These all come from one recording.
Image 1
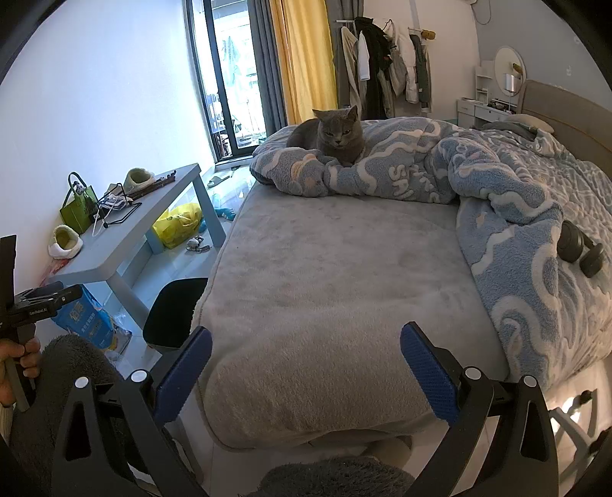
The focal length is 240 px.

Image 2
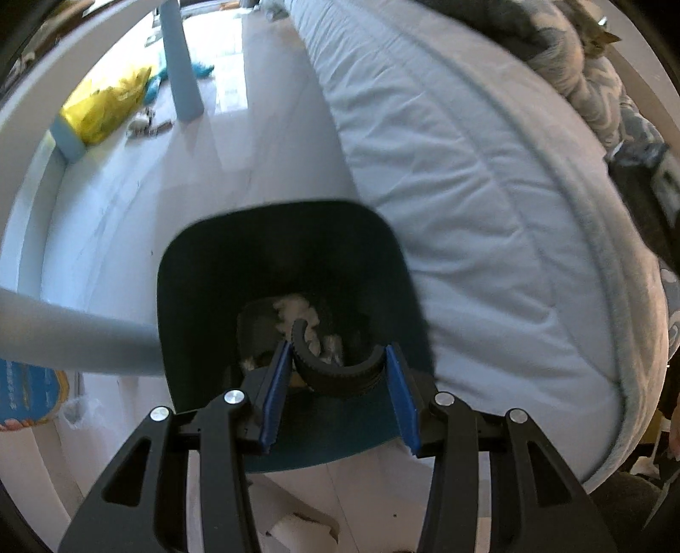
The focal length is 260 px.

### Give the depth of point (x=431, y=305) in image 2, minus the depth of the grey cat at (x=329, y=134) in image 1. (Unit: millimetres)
-271

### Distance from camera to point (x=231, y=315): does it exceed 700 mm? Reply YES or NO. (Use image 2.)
NO.

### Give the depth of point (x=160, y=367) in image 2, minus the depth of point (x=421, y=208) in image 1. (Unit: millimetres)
-193

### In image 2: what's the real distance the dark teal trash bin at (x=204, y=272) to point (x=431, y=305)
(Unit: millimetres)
235

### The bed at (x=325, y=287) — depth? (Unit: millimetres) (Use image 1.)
301

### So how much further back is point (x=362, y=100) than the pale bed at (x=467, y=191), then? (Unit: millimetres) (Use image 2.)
100

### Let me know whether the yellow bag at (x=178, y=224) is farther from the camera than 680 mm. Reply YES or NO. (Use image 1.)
YES.

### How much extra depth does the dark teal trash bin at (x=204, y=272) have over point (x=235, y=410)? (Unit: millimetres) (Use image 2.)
193

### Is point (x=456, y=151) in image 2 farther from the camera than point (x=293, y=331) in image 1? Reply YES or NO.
NO.

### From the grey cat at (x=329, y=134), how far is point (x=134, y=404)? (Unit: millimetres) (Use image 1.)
567

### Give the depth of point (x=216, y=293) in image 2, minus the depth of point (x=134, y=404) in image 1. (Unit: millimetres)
271

